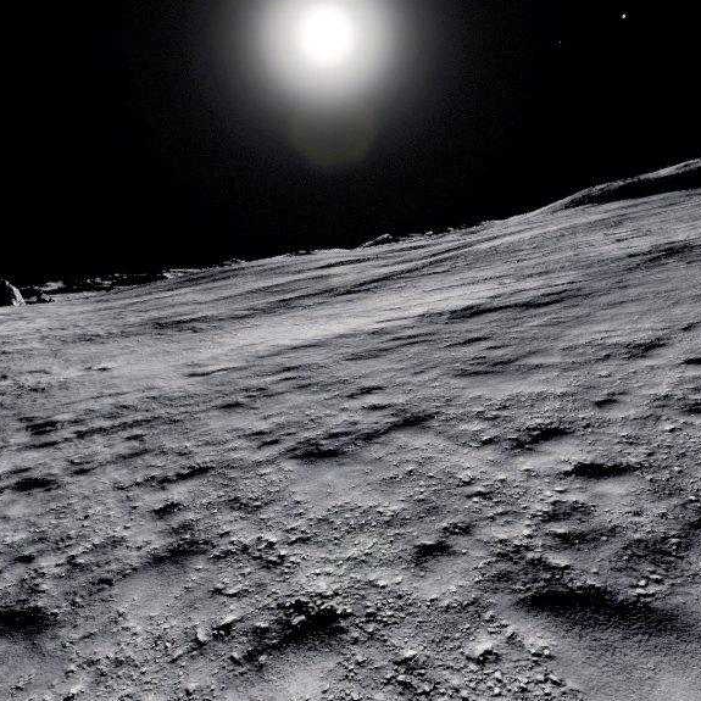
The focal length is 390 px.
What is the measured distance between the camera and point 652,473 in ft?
14.8

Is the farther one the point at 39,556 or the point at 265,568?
the point at 39,556

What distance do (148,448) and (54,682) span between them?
5219 millimetres

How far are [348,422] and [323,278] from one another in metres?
38.9

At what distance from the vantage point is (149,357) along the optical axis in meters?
19.3

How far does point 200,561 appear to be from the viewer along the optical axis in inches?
184

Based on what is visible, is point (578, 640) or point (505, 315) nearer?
point (578, 640)

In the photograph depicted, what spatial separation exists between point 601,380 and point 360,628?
19.9 feet

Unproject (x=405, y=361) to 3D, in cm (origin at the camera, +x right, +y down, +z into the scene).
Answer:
(152, 29, 1083)

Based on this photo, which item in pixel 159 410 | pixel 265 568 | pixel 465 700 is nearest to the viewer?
pixel 465 700

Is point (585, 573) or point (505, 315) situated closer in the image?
point (585, 573)

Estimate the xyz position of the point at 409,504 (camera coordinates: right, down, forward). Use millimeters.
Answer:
(725, 1900, 4890)

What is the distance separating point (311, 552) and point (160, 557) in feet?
6.54

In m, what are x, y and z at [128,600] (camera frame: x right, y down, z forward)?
(-2.43, 2.73, 4.30)

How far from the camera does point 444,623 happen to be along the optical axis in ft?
11.0

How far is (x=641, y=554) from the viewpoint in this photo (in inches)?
141

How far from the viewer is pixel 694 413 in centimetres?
549

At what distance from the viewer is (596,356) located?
820cm

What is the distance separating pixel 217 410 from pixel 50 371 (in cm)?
1577

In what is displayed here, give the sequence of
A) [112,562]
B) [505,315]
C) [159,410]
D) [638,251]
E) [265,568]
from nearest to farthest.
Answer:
[265,568], [112,562], [159,410], [505,315], [638,251]

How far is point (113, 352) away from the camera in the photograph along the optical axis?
22248mm

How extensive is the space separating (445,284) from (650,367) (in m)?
16.7

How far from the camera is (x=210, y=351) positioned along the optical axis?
18.2 metres
